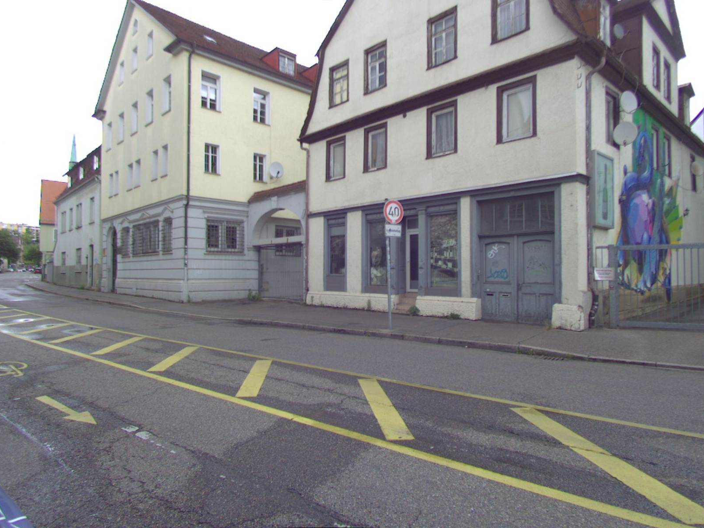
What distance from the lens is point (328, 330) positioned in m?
11.5

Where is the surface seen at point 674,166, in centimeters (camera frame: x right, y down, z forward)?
(1205, -355, 1710)

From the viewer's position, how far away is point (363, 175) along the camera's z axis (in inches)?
612

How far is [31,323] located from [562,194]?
14.8 meters

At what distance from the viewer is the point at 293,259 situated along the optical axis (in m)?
22.8

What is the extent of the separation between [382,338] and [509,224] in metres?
6.39

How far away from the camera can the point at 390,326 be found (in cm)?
1166

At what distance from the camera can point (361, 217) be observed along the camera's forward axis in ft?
51.2

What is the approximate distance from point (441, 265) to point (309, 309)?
523 cm

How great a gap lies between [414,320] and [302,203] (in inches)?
303

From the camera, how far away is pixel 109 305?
62.8 ft

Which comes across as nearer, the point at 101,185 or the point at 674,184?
the point at 674,184

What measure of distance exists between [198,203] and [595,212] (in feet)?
49.5

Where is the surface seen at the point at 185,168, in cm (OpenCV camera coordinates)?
(-719, -401, 1861)

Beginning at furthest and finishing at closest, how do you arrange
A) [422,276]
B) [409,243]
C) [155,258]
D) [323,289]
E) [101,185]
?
[101,185] → [155,258] → [323,289] → [409,243] → [422,276]

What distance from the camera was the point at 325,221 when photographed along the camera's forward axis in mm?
16933

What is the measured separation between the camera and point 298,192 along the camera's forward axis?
716 inches

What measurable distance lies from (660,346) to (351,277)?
9346mm

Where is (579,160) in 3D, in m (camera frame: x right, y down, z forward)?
(5.45, -2.43, 10.86)

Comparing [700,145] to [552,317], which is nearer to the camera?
[552,317]

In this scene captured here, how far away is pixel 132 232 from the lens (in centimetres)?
2296

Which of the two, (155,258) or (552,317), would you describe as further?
(155,258)

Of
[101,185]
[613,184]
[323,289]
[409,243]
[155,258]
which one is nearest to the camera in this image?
[613,184]
